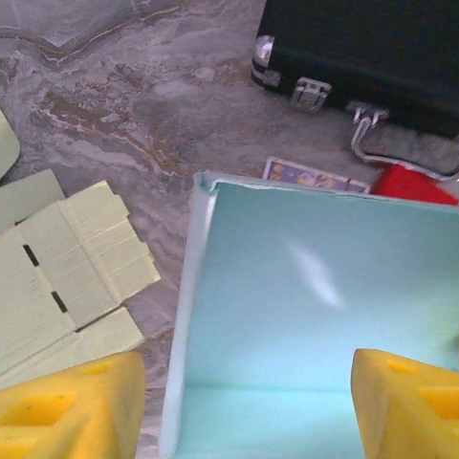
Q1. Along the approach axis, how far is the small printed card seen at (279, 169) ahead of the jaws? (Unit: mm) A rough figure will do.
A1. 236 mm

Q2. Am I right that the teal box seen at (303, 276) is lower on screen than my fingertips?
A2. No

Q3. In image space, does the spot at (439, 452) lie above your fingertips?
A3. No

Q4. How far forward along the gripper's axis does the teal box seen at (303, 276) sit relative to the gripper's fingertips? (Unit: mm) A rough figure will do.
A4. 78 mm

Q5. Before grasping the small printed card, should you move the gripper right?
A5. Yes

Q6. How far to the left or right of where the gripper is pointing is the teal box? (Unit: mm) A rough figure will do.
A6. 26 mm right

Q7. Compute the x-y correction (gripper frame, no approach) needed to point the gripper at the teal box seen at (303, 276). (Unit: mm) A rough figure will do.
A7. 26 mm right, then 22 mm down

